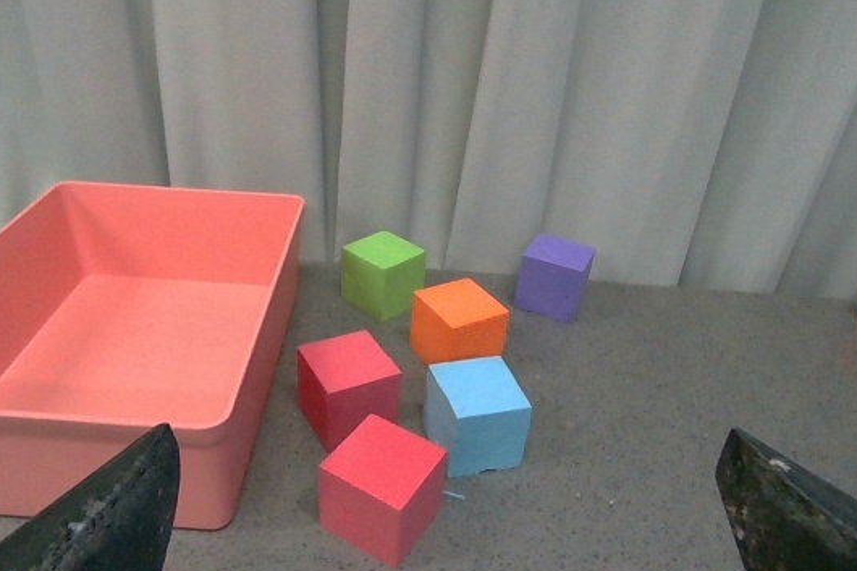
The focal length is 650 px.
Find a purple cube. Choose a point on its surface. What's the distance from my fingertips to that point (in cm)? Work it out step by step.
Where the fingertips would meet: at (449, 448), depth ≈ 10.2 cm
Purple cube: at (555, 264), depth ≈ 63.0 cm
Ahead = object depth - fingertip depth = 63.0 - 10.2 = 52.8 cm
Right of the fingertips ≈ 15.7 cm
Down from the fingertips ≈ -8.4 cm
Distance = sqrt(ahead^2 + right^2 + down^2) = sqrt(52.8^2 + 15.7^2 + (-8.4)^2) = 55.7 cm
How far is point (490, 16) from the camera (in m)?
0.578
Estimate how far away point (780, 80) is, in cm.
61.6
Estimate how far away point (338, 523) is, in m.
0.414
